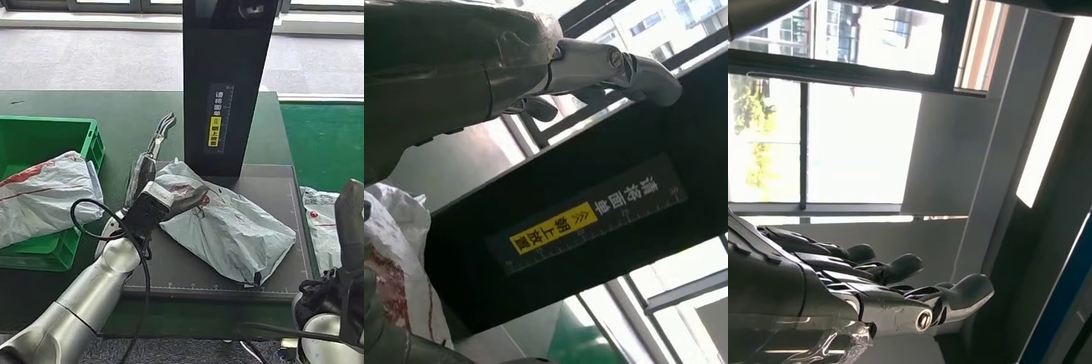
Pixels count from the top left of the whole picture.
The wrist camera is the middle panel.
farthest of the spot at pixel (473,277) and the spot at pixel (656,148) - the spot at pixel (473,277)
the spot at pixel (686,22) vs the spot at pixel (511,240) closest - the spot at pixel (511,240)
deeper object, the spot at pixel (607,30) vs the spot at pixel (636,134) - the spot at pixel (607,30)
